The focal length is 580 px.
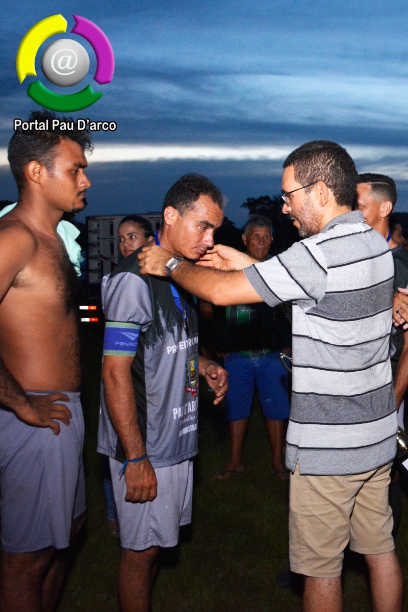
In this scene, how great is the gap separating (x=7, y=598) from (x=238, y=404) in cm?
354

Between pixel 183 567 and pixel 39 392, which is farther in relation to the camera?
pixel 183 567

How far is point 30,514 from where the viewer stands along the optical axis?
2.66 m

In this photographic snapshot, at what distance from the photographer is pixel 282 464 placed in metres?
5.99

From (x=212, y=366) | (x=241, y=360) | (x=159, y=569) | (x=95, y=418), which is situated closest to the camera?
(x=212, y=366)

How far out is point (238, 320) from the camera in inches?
234

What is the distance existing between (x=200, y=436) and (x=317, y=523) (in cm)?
429

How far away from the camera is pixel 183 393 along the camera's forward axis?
2.99 m

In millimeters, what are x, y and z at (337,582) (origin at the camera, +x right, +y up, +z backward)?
(630, -1301, -2740)

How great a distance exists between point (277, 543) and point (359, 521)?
68.0 inches

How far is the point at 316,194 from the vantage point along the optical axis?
2.76 metres

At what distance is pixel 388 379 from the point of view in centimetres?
282

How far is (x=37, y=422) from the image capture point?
104 inches

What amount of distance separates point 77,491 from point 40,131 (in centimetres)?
182

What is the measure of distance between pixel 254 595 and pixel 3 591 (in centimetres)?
183

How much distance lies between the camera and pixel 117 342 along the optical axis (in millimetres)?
2730

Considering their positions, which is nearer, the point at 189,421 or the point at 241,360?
the point at 189,421

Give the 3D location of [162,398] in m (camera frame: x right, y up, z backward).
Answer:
(-0.21, -0.46, -2.89)

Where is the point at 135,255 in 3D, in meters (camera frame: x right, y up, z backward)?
(-0.34, 0.25, -2.90)

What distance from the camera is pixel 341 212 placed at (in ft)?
9.16

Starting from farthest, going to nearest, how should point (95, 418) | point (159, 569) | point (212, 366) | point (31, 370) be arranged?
1. point (95, 418)
2. point (159, 569)
3. point (212, 366)
4. point (31, 370)

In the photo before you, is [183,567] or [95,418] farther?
[95,418]

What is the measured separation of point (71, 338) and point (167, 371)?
50 centimetres
